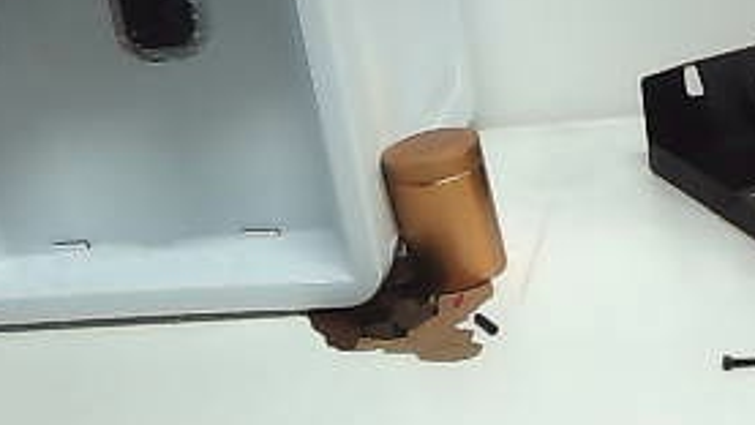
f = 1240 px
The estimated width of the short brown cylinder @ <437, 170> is 4.4 centimetres.
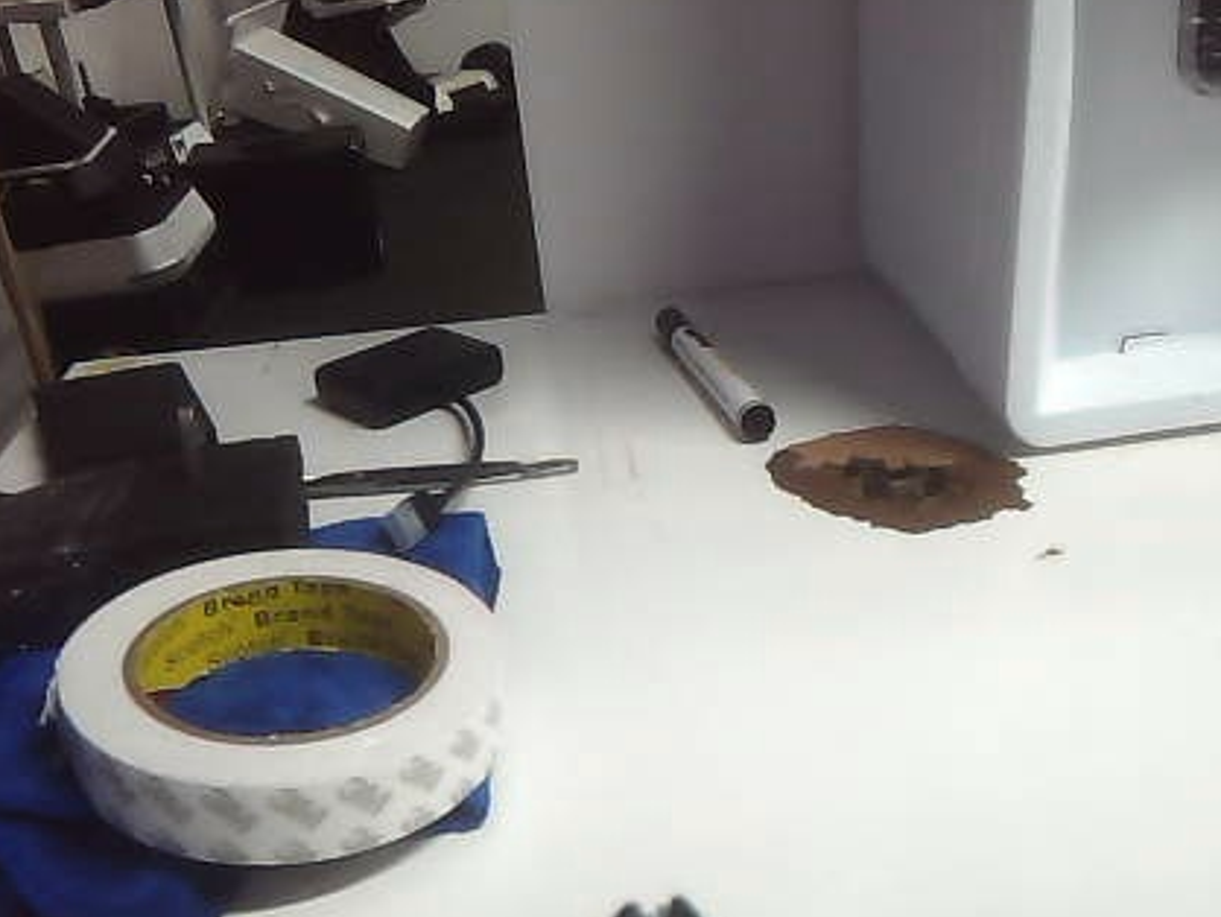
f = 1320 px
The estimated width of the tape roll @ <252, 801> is 10.4 centimetres.
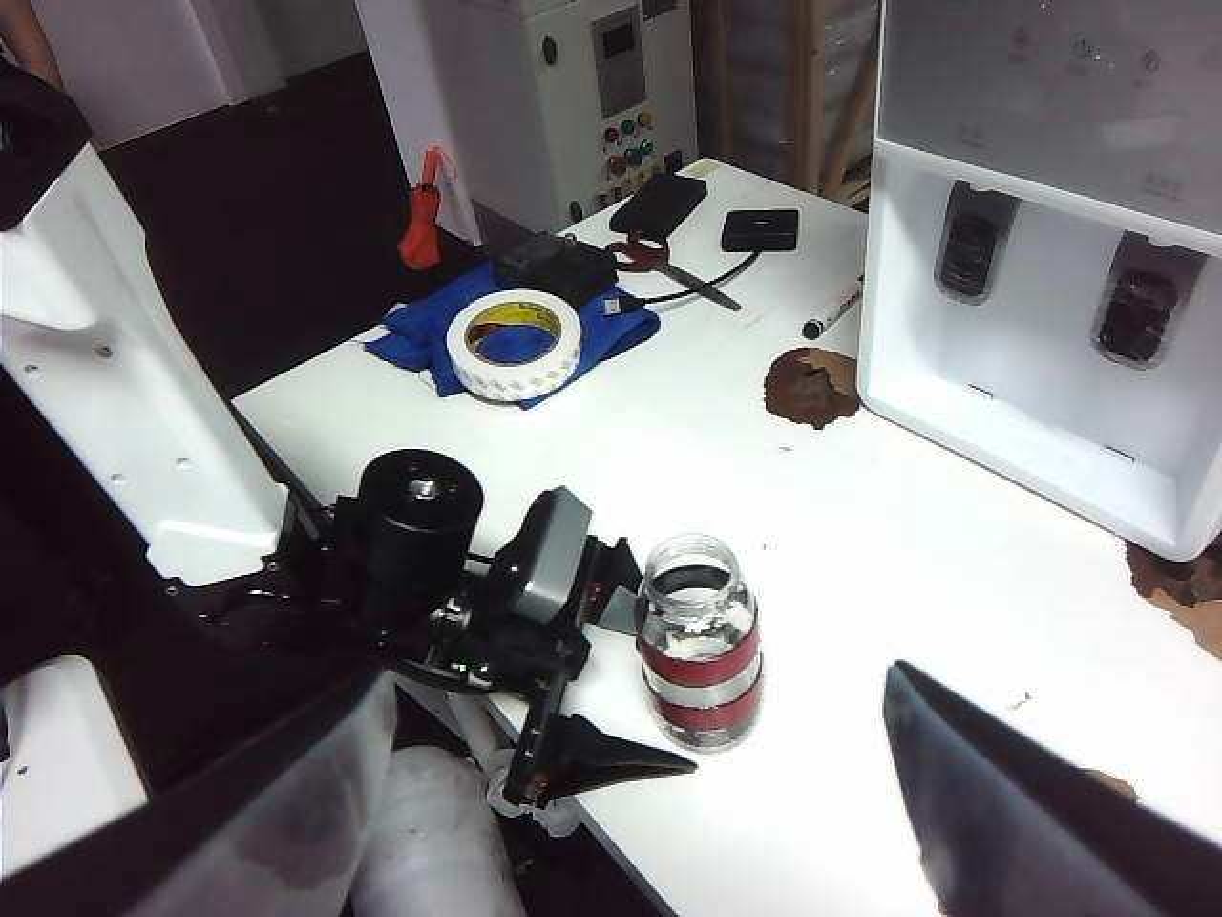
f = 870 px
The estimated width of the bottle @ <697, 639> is 5.9 centimetres.
